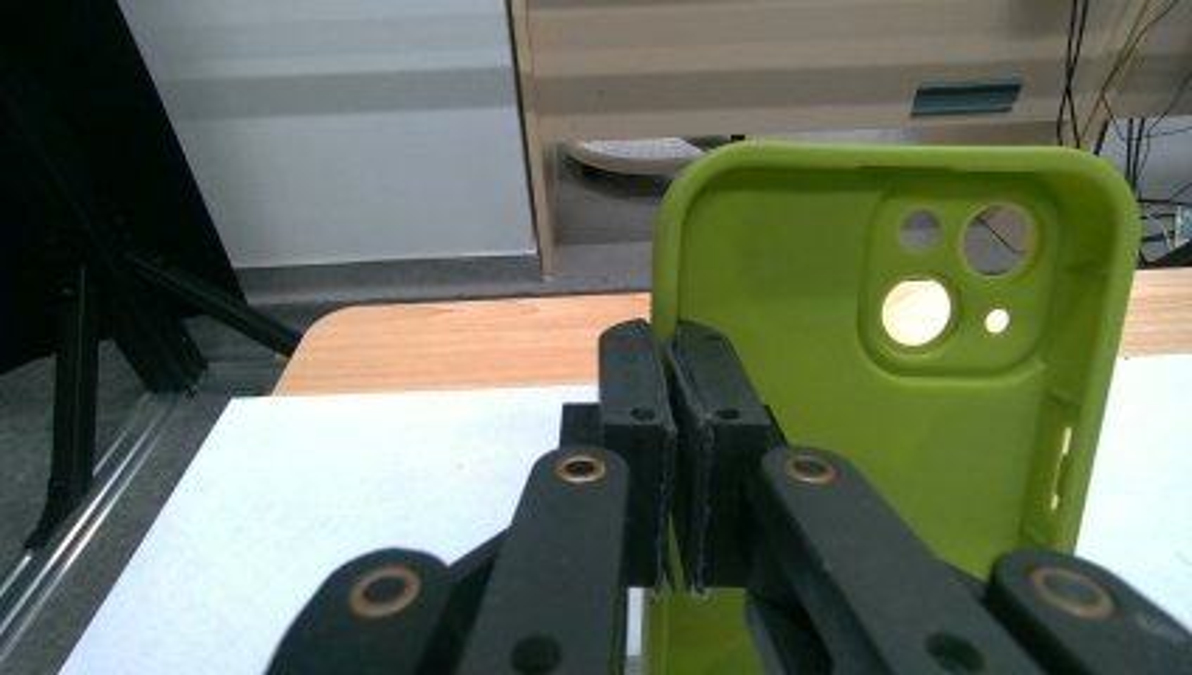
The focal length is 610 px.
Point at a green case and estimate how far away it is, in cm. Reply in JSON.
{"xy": [962, 414], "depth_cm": 14.4}
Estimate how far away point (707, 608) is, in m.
0.143
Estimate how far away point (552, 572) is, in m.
0.056
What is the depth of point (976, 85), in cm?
124.0
